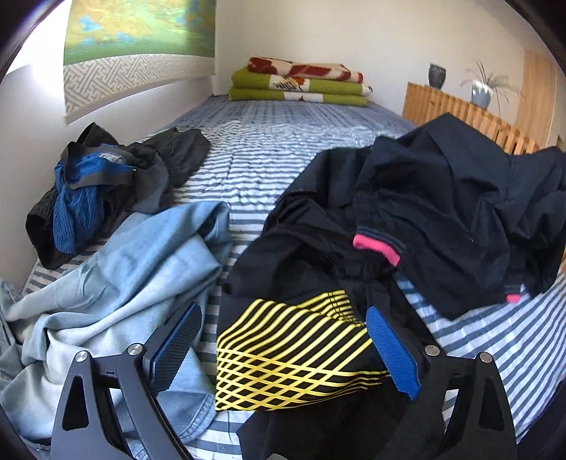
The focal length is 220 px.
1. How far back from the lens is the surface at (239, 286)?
192 millimeters
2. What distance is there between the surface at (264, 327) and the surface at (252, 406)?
66 millimeters
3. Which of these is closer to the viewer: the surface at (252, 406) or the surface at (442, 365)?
The surface at (442, 365)
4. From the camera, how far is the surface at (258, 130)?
603 millimeters
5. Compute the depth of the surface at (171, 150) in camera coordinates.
395 millimeters
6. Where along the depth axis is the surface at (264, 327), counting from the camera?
164 millimeters
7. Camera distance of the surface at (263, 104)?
1008 millimeters
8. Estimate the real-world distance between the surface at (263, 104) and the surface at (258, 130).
564 millimeters
